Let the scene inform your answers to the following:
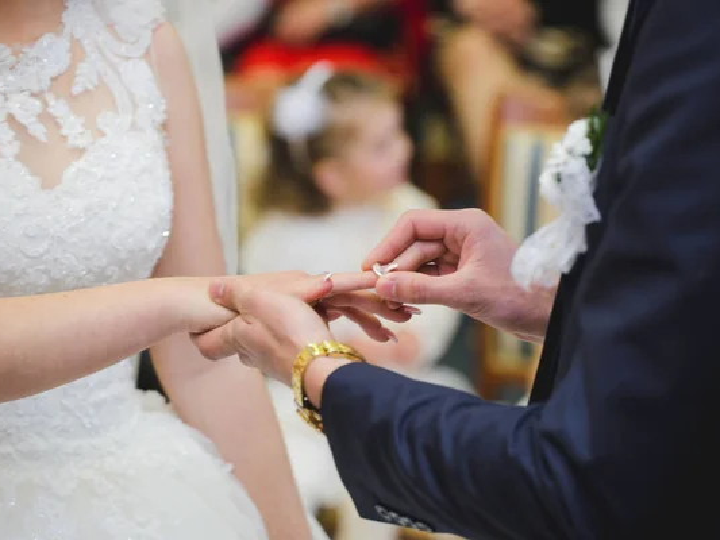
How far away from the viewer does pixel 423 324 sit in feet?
9.10

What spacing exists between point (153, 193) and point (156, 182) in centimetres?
2

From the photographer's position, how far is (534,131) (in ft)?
8.55

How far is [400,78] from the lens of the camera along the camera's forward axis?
3.00 metres

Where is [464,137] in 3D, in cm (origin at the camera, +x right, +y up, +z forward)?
(34, 43, 301)

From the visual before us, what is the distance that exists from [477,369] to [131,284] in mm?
1829

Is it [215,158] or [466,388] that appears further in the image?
[466,388]

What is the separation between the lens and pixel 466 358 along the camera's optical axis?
3.00 meters

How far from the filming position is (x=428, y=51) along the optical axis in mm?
3033

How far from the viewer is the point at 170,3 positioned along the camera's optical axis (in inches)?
60.5

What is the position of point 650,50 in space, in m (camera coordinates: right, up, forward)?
(0.24, 0.18, 0.76)

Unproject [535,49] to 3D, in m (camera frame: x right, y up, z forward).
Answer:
(0.56, 0.70, 2.93)

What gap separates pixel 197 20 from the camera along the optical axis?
153 cm

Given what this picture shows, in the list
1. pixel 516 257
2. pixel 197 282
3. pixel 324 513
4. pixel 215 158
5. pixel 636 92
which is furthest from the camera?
pixel 324 513

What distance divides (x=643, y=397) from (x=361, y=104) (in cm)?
225

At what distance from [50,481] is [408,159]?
6.64 feet

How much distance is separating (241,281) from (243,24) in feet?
6.82

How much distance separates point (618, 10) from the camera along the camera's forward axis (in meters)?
2.87

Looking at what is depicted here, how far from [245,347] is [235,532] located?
270mm

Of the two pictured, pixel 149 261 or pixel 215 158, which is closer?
pixel 149 261

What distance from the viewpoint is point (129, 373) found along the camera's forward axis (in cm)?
134

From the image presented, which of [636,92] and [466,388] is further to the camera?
[466,388]

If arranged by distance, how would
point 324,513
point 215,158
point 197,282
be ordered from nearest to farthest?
point 197,282 < point 215,158 < point 324,513
